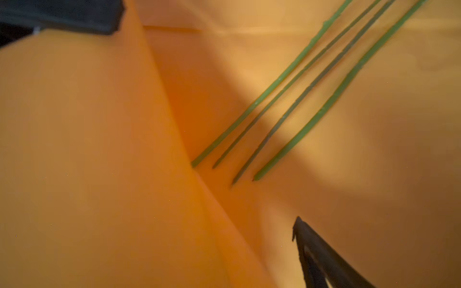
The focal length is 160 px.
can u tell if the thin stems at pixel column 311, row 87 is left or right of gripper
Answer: Right.
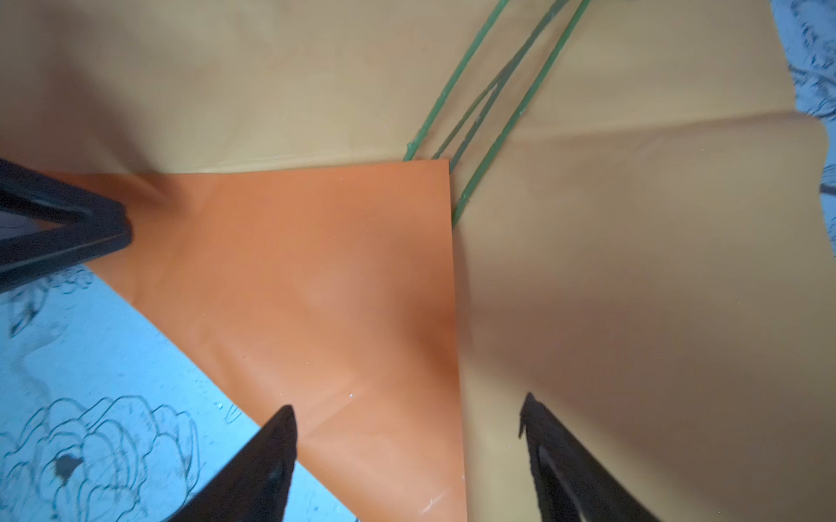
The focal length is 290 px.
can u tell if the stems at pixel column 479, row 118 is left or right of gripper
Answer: Right.
